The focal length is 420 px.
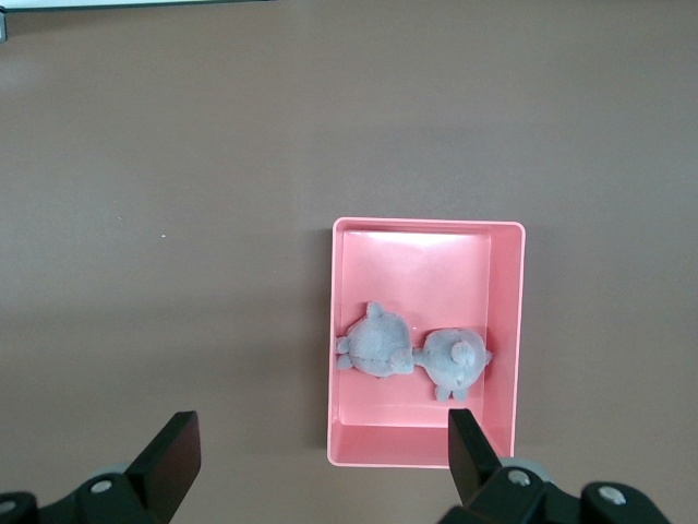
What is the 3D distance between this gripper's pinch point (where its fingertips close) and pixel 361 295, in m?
0.467

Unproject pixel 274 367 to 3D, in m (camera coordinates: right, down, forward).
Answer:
(-0.117, 0.156, 0.637)

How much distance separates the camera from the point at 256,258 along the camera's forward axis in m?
0.628

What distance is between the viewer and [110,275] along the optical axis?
2.070ft

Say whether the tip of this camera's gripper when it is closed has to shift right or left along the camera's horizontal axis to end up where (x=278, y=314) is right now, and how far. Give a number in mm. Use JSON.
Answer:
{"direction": "left", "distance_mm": 98}

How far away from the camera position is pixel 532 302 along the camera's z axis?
2.060 feet

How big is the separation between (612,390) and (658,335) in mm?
107

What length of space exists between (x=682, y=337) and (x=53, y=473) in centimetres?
98.2

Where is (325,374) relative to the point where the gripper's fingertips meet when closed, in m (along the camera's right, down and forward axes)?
(-0.029, 0.108, 0.474)

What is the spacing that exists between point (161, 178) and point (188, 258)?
12.4 cm

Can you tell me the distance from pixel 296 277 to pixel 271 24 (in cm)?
37.0

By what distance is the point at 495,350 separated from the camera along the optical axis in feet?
1.982

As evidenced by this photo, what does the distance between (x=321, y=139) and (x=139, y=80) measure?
0.924 ft

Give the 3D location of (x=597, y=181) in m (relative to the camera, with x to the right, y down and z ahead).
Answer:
(0.361, -0.121, 0.616)

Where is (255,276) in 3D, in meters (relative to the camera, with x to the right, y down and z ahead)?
(-0.143, 0.019, 0.630)

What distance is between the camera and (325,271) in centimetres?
62.8

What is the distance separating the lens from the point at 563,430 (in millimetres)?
638

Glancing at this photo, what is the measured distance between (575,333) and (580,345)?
0.067 ft

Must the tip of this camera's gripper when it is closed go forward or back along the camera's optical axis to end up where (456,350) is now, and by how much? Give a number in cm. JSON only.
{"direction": "forward", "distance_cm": 38.6}

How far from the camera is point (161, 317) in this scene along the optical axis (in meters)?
0.634

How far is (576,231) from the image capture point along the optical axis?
0.621 m

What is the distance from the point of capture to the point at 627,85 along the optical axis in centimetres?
60.8
